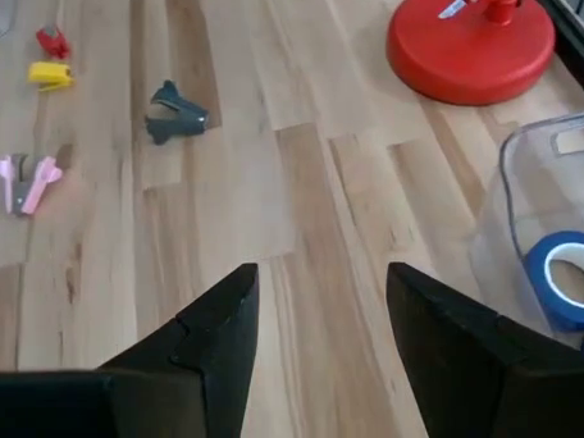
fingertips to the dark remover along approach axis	0.293 meters
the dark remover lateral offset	left: 0.116 meters
